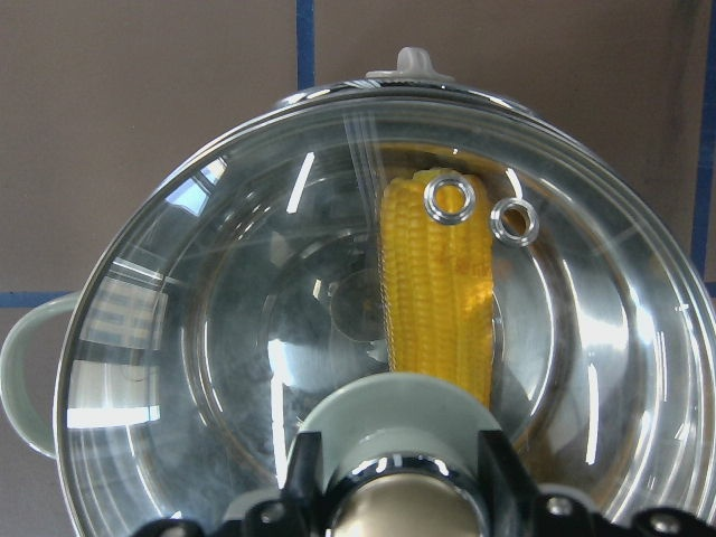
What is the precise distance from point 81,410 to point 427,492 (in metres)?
0.134

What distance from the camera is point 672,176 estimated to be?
31.1 cm

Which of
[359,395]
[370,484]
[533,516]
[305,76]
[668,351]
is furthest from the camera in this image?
[305,76]

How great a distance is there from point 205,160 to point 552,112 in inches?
8.37

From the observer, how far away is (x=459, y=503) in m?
0.130

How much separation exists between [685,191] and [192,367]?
0.298 meters

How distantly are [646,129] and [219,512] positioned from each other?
31.2 cm

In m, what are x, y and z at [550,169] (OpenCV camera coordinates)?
(0.068, -0.035, 0.189)

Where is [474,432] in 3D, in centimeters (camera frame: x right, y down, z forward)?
(3.3, 5.0, 15.3)

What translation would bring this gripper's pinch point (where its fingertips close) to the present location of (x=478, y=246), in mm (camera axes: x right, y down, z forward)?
(38, -68, 65)

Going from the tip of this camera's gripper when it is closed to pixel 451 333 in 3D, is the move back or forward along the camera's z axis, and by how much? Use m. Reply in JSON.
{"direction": "forward", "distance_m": 0.069}

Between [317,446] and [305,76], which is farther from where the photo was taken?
[305,76]

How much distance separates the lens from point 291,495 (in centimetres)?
11.8

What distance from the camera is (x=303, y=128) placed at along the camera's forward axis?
0.624 feet

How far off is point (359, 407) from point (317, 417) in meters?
0.013

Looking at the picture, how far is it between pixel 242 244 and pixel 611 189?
0.155 metres

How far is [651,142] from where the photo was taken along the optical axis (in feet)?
1.010

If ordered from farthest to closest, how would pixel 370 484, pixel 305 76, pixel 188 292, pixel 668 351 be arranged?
pixel 305 76 → pixel 188 292 → pixel 668 351 → pixel 370 484

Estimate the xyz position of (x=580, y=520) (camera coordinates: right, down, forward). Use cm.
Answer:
(4.4, 5.3, 10.6)

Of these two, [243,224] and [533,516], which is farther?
[243,224]

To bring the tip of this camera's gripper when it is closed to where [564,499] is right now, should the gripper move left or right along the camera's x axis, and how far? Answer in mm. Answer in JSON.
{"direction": "right", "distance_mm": 32}

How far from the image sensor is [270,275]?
0.264 m

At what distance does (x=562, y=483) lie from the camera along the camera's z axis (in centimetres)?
23.2

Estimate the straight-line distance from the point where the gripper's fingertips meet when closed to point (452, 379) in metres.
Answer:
0.079

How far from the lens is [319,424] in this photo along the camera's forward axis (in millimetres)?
152

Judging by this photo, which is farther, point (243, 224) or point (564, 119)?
point (564, 119)

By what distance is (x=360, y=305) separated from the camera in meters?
0.295
